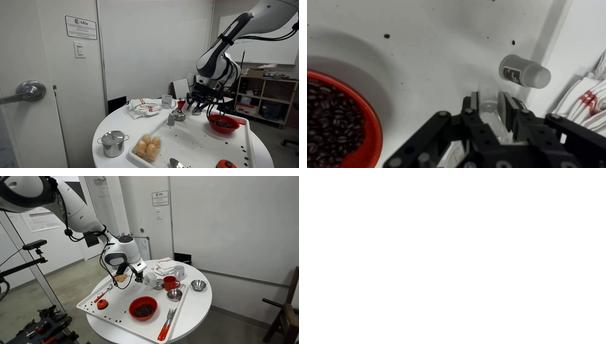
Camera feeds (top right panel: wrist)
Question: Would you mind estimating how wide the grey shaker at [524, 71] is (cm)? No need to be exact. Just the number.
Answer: 4

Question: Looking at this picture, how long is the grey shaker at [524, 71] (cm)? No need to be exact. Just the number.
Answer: 8

